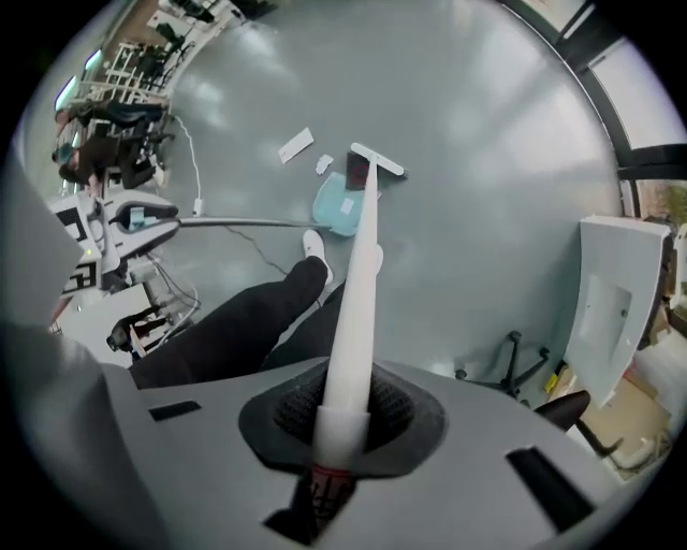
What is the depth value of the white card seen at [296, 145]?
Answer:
68.4 cm
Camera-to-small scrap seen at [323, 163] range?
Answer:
68.4 cm
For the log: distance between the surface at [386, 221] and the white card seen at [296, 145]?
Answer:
60.9 cm
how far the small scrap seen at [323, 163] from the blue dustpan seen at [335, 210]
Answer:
23.7 cm
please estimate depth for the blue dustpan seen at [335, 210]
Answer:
73.6 cm
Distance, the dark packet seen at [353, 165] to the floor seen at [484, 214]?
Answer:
62.1 cm
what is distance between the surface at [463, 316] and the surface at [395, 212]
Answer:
62.4 cm
